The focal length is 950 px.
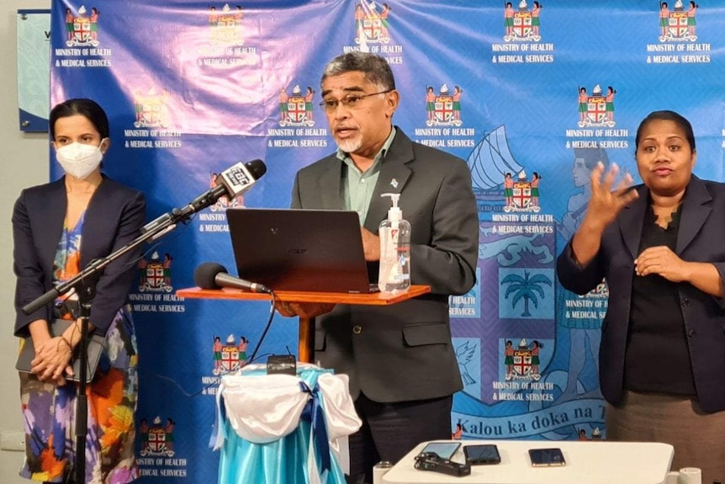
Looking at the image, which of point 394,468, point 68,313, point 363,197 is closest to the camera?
point 394,468

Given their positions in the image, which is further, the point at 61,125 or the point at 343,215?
the point at 61,125

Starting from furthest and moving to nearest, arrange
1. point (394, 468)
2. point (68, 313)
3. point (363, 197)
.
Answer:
point (68, 313)
point (363, 197)
point (394, 468)

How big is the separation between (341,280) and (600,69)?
214 cm

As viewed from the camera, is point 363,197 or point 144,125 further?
point 144,125

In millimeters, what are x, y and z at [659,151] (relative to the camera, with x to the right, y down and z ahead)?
(1079, -327, 3438)

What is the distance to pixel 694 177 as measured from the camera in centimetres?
355

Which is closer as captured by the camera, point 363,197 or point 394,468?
point 394,468

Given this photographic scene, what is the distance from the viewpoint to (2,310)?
16.2ft

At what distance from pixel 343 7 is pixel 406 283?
2.06 m

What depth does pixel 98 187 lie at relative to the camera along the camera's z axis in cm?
416

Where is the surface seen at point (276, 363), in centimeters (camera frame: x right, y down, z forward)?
(-23, 32, 250)

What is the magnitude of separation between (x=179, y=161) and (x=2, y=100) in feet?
3.67

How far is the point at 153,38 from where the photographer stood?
449 cm

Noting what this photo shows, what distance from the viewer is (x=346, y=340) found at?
3021 millimetres

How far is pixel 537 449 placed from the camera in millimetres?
2320

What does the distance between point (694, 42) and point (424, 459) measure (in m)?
2.53

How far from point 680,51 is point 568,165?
653 mm

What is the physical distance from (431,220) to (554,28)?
1528mm

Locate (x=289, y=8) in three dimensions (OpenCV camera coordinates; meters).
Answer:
(-0.34, -1.07, 4.37)

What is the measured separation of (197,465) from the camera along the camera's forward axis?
4.54 m

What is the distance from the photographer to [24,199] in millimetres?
4156

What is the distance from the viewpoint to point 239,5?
14.5 ft
